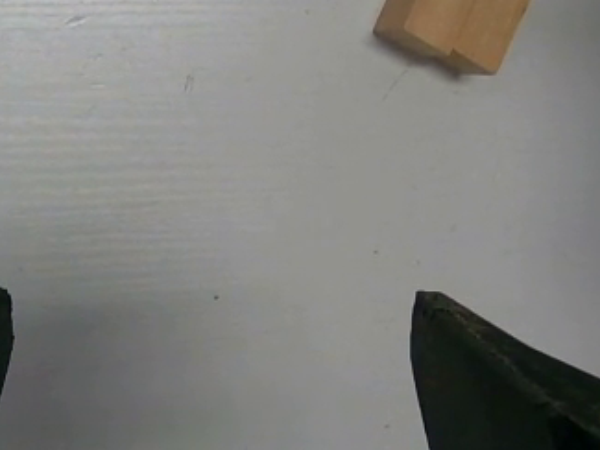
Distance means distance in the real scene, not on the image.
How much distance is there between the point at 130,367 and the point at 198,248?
5.8cm

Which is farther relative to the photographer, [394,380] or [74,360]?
[394,380]

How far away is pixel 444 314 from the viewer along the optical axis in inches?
5.12

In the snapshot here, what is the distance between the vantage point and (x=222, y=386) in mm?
319

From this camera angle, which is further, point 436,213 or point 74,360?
point 436,213

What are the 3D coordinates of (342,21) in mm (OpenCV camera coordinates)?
(17, -86, 307)

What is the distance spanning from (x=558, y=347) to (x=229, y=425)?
18.2 centimetres

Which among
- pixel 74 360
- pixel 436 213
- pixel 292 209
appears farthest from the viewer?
pixel 436 213

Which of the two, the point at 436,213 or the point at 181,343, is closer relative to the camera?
the point at 181,343

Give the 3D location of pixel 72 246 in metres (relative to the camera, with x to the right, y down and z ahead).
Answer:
(-0.090, 0.009, 0.281)

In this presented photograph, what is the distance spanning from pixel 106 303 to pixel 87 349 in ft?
0.07

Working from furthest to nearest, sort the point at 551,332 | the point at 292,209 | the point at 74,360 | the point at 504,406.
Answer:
the point at 551,332
the point at 292,209
the point at 74,360
the point at 504,406

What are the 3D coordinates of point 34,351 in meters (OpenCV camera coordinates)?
(-0.107, 0.051, 0.283)

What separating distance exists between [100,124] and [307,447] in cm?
17.9

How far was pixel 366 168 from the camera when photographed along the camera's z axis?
326mm

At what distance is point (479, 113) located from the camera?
34.3cm

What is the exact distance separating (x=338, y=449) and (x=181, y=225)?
13.8 centimetres

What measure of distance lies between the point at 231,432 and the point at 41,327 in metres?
0.10

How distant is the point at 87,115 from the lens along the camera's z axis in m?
0.27

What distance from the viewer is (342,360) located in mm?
341

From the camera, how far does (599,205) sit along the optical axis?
15.11 inches

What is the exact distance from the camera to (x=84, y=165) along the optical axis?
0.28m

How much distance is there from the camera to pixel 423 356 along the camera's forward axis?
0.464 feet
